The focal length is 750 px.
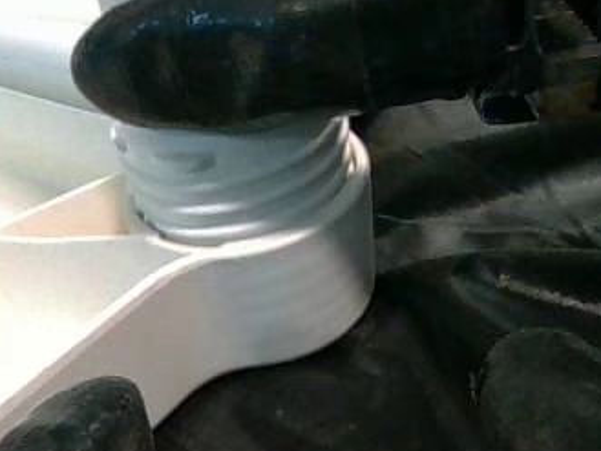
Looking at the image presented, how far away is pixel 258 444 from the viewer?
14.7 centimetres

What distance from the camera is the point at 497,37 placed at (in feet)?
0.352

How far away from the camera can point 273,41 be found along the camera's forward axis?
0.111 meters

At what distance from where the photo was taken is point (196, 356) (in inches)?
5.99

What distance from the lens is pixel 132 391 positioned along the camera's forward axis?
9.7 cm

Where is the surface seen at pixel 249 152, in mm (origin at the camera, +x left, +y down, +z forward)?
(9, -13, 136)

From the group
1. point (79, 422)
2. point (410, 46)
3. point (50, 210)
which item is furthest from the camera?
point (50, 210)

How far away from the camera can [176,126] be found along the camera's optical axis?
0.421ft

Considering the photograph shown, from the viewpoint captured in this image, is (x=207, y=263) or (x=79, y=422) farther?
(x=207, y=263)

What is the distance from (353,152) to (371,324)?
4.0 cm

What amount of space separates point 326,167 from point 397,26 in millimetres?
43

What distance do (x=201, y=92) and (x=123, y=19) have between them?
0.059 ft

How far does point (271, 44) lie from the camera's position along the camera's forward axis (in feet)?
0.365

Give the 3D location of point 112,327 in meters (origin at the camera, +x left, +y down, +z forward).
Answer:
(0.033, 0.018, 0.129)

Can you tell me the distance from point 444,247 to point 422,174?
31mm

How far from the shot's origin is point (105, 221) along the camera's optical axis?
0.165m

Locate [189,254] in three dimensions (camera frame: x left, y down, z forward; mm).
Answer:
(22, 6, 145)

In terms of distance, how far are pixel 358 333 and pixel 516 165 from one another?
7.2 centimetres

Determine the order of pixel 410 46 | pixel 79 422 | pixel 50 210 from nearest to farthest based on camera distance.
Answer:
pixel 79 422, pixel 410 46, pixel 50 210

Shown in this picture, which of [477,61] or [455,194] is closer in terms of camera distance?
[477,61]

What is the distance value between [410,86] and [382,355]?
0.070 metres

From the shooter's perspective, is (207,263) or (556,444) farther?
(207,263)

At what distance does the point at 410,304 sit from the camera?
17.4cm
